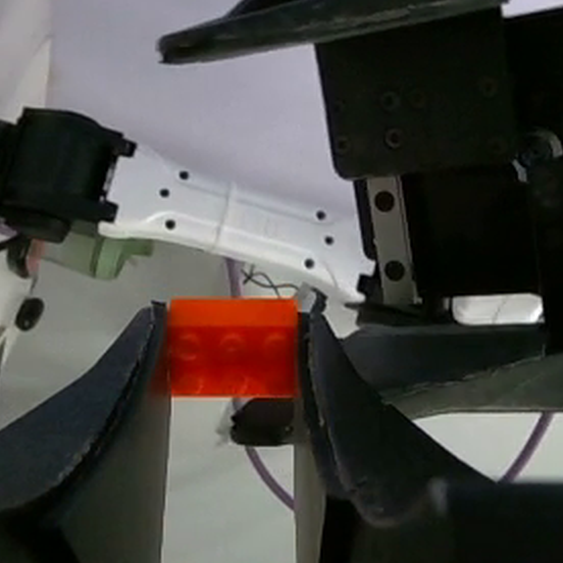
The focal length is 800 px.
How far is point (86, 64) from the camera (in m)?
0.857
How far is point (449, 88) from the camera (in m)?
0.204
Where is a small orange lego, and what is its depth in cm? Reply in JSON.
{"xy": [231, 351], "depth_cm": 14.1}
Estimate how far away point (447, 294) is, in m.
0.233
